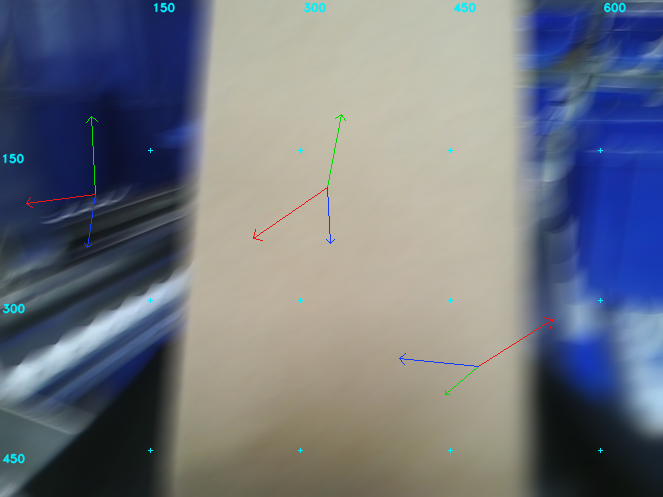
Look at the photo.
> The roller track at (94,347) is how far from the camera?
~18.3 inches
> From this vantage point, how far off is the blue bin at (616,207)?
~19.4 inches
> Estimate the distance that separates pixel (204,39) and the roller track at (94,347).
~17.5 inches
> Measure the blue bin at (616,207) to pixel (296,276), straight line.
~19.6 inches
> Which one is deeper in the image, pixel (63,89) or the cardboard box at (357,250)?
pixel (63,89)
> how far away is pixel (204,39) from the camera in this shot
~3.4 inches
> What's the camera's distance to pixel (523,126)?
~3.2 inches
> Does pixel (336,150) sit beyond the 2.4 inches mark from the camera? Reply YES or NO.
YES
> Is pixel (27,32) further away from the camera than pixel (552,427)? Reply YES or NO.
YES
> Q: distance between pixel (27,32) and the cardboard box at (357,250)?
~35.7 inches
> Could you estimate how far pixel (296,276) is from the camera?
~3.2 inches
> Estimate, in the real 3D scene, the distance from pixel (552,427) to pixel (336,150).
~2.4 inches
